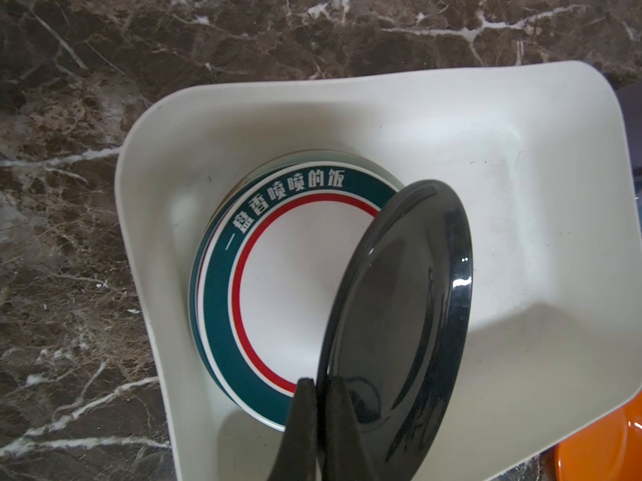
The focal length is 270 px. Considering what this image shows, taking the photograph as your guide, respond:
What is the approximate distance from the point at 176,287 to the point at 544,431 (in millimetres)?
283

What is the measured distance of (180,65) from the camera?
0.674ft

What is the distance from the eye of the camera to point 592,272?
0.254 metres

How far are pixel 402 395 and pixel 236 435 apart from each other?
0.144 meters

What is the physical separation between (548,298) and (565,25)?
0.972ft

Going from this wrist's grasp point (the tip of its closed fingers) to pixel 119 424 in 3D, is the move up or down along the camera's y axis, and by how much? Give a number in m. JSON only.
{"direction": "down", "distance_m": 0.071}

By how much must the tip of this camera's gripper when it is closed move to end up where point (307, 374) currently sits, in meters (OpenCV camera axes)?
(-0.009, 0.041, 0.105)

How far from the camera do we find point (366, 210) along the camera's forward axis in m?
0.212

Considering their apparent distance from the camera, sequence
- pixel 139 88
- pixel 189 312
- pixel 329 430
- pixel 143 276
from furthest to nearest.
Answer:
pixel 139 88 > pixel 189 312 > pixel 143 276 > pixel 329 430

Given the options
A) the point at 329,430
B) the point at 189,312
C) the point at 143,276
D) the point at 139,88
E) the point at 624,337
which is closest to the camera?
the point at 329,430

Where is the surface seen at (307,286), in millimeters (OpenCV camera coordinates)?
(-10, 33, 205)

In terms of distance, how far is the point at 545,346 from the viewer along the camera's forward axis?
285 mm

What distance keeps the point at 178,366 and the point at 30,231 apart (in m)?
0.137

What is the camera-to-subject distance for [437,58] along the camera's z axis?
0.267m

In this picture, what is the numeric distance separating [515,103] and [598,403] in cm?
25.1

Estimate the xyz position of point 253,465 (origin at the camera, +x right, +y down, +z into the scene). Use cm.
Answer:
(-5.3, 16.7, 21.3)

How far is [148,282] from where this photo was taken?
137 mm

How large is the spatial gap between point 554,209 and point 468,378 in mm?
181

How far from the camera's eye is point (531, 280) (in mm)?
289

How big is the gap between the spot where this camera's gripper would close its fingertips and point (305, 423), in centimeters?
2.3

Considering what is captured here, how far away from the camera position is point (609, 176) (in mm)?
232

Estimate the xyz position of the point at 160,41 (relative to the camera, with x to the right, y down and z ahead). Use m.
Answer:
(-0.121, -0.140, 0.202)

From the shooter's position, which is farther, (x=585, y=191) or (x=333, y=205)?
(x=585, y=191)

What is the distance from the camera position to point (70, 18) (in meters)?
0.187

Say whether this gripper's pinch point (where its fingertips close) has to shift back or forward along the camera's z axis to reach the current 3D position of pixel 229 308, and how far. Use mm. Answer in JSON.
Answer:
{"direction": "forward", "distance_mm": 87}

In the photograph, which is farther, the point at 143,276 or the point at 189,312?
the point at 189,312

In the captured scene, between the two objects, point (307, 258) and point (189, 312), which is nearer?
point (189, 312)
